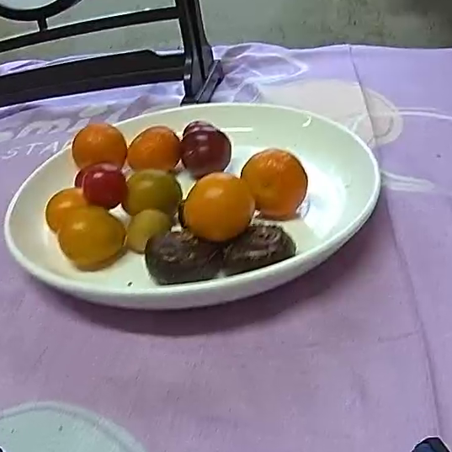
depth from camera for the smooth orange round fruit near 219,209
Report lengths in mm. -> 275 mm
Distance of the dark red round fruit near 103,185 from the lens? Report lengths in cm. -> 31.4 cm
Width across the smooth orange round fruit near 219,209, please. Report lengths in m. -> 0.036 m
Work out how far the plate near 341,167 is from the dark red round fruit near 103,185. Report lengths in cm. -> 17.1 cm
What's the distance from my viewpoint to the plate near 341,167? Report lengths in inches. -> 14.2 in
